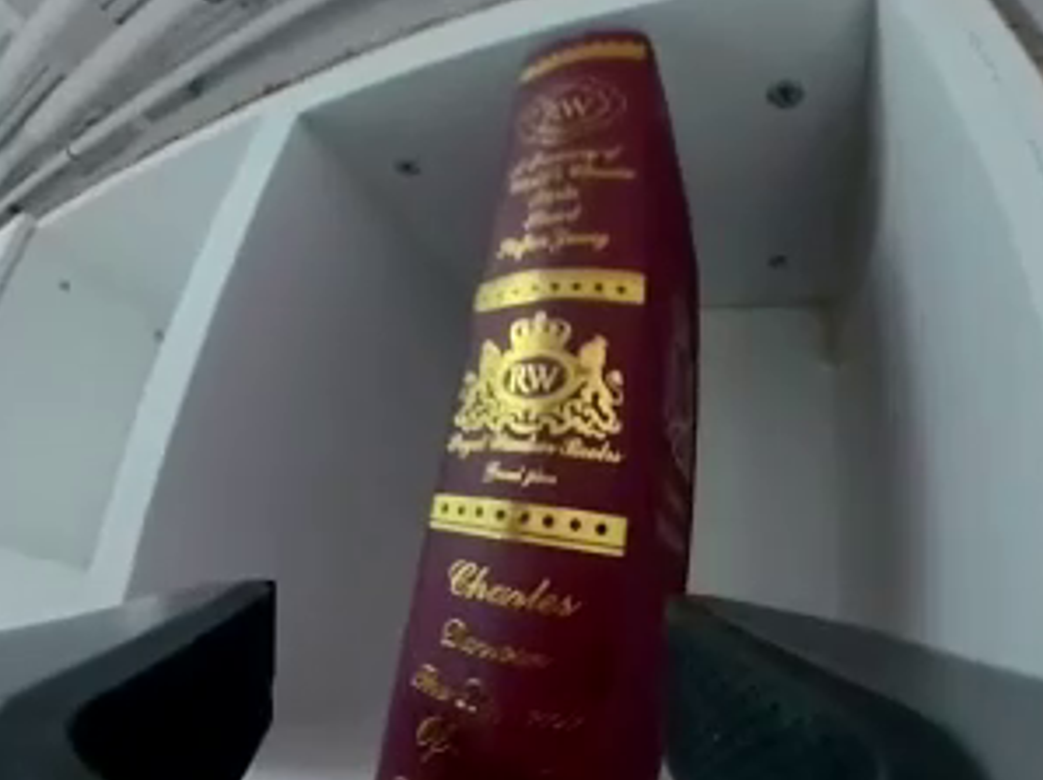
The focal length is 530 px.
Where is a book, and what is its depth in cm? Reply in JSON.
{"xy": [533, 620], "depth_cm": 9.9}
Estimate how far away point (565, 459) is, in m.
0.112
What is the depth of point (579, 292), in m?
0.128
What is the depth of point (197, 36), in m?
0.959
